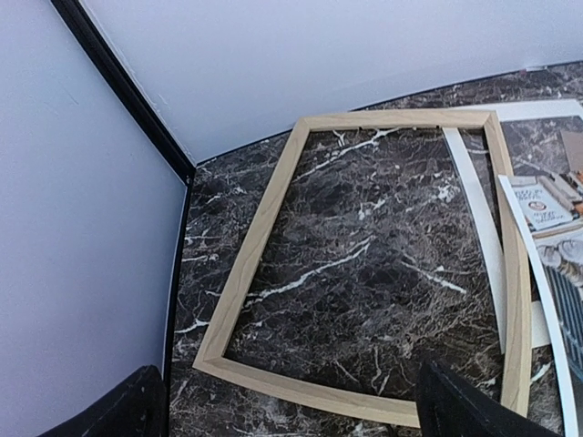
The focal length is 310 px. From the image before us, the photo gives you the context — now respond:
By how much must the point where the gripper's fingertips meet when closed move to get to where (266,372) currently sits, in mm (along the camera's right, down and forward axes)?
(-20, 104, 204)

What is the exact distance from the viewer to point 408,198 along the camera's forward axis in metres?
0.39

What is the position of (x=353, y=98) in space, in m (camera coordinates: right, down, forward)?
(0.135, -0.232, 0.560)

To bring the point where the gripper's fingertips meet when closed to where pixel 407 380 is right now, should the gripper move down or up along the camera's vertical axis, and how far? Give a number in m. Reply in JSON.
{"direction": "down", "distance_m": 0.104}

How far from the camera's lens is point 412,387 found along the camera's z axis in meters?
0.26

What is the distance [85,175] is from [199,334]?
27.3 cm

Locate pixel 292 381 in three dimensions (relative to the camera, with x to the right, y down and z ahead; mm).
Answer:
(9, 160, 280)

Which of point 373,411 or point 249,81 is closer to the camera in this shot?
point 373,411

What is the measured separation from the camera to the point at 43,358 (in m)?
0.24

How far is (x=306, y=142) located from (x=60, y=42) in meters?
0.46

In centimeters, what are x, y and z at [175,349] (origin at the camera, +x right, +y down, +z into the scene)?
(-14.4, 17.2, 37.6)

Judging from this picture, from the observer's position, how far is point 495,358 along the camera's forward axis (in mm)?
239

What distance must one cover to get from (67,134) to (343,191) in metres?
0.41

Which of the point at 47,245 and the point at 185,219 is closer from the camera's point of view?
the point at 47,245

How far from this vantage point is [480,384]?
0.757 ft

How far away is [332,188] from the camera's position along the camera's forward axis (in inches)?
17.78

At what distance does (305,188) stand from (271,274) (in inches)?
5.78

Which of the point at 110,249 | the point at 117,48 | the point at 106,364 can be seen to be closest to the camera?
the point at 106,364

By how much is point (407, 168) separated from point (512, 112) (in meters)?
0.24

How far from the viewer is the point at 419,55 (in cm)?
48.7

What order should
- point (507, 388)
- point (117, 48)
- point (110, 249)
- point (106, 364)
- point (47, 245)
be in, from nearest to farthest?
point (507, 388) → point (47, 245) → point (106, 364) → point (110, 249) → point (117, 48)

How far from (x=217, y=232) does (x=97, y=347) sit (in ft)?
0.81

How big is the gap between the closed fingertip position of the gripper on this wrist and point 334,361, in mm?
236

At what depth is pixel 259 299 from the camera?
381mm

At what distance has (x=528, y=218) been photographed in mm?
282

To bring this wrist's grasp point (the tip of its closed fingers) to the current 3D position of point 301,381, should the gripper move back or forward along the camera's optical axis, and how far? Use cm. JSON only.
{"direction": "forward", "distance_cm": 18.7}
